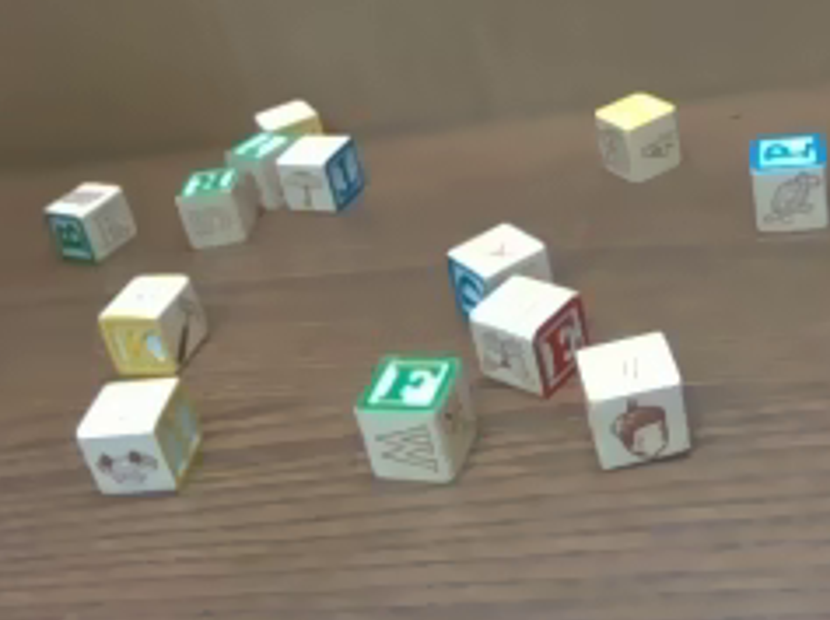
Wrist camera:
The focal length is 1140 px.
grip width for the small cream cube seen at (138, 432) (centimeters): 4
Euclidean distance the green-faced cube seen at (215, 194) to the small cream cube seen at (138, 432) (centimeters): 19
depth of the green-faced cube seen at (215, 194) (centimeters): 57
